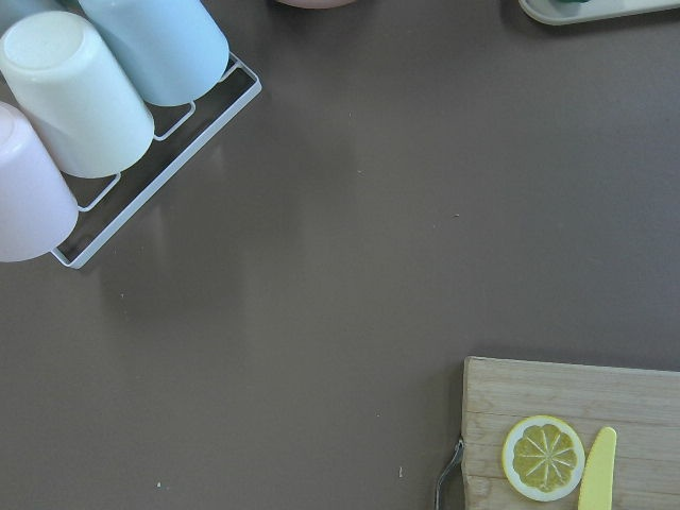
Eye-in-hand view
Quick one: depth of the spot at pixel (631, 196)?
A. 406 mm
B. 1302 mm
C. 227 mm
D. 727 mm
A.

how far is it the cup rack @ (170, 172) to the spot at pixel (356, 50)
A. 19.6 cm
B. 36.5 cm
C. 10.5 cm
A.

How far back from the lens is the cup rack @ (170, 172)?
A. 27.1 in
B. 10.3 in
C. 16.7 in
C.

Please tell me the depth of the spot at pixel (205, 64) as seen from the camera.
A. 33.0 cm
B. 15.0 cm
A.

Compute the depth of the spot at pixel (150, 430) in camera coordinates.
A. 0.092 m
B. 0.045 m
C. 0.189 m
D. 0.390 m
D.

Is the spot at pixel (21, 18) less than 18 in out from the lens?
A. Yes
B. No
A.

